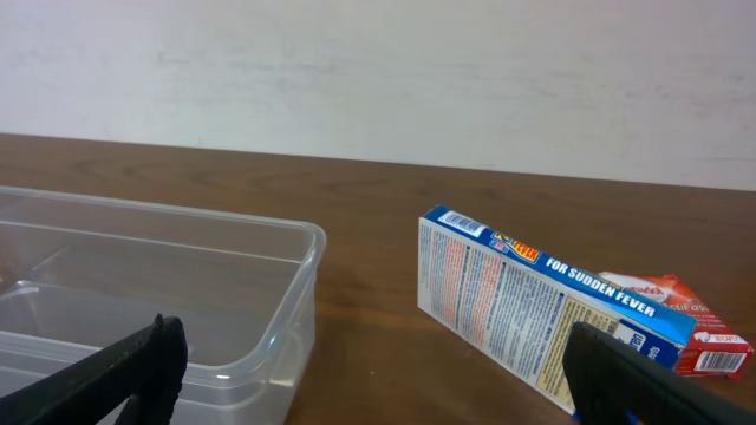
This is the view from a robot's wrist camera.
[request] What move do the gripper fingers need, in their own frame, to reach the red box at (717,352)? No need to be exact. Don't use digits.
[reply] right by twenty-five centimetres, down by fourteen centimetres and forward by fourteen centimetres
